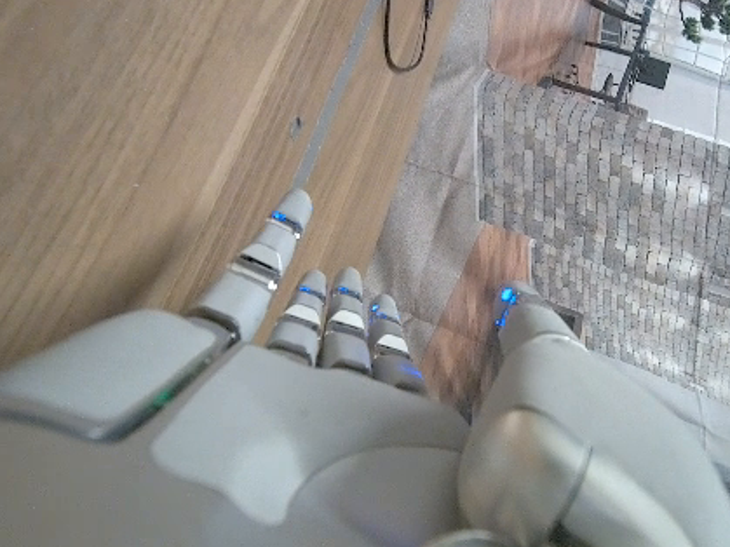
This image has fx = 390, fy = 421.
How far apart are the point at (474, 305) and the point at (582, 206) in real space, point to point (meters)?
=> 0.237 meters
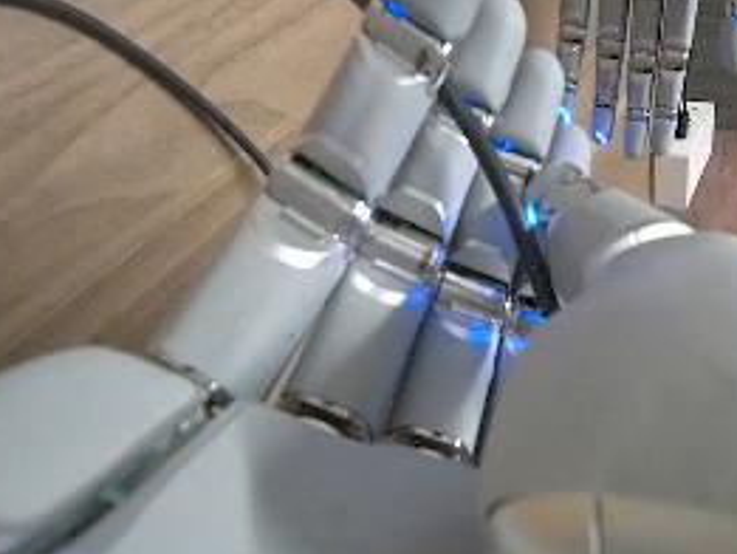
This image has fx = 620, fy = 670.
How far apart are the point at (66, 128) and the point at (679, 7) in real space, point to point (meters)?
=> 0.305 meters
